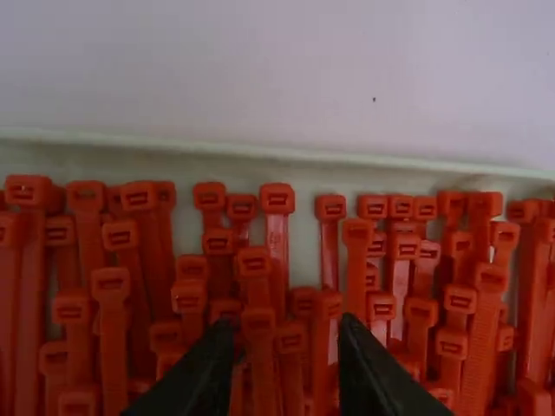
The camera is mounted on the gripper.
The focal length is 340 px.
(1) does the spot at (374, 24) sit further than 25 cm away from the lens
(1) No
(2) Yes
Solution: (1) No
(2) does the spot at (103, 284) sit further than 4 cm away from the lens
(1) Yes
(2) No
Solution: (1) Yes
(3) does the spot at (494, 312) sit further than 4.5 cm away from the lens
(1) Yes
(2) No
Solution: (1) Yes
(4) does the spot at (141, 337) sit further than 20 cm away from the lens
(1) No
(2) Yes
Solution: (1) No
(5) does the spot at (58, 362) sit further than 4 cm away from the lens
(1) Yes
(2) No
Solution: (1) Yes
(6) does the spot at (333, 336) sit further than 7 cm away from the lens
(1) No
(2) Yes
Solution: (2) Yes
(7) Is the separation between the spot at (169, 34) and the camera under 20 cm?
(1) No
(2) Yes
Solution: (2) Yes
